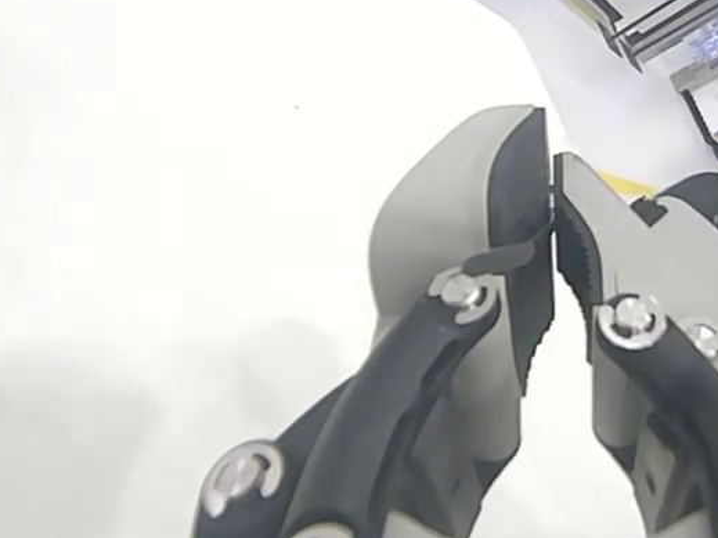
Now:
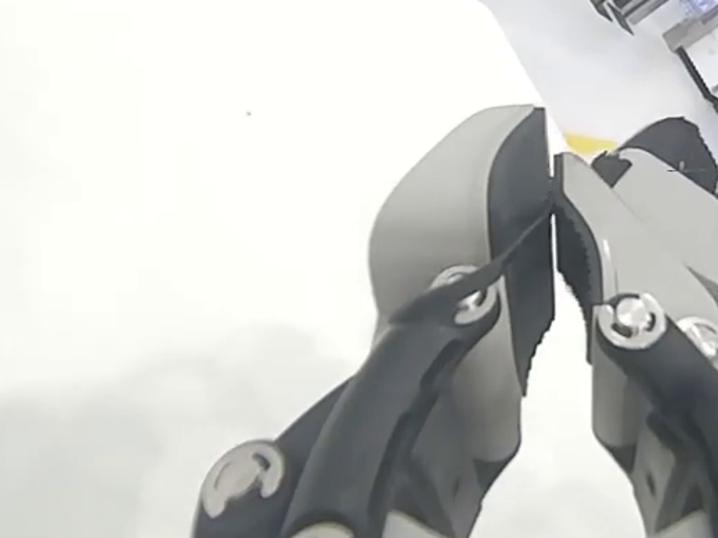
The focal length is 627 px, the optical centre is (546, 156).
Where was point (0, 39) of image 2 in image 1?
[75, 9]
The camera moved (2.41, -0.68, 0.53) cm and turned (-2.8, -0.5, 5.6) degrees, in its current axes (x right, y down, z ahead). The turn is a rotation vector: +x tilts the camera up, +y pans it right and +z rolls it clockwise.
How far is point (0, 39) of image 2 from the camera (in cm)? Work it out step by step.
Same point in image 1: (75, 9)
Lens distortion: small
With the camera's turn undone = (75, 9) rotated by (2.8, 0.5, -5.6) degrees = (65, 24)
Parallax in x = 65 − 0 = 65 px
Pixels from centre = 65 − 546 = -481 px
Depth = (focal length × move right − pixels from centre × move ahead) ÷ parallax = (627 × 2.41 − (-481) × 0.53) ÷ 65 = (1511.07 − (-254.93)) ÷ 65 = 1766 ÷ 65 = 27.2 cm
